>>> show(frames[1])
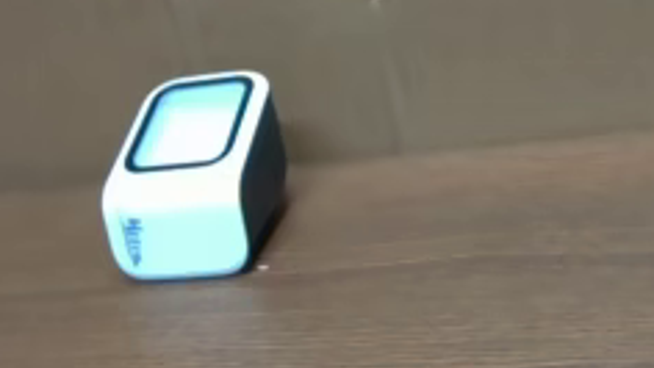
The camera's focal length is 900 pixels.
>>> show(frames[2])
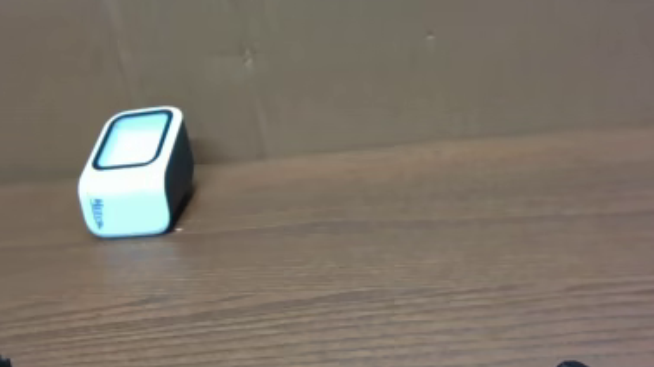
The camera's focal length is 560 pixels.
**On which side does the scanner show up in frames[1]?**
Left

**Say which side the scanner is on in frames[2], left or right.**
Left

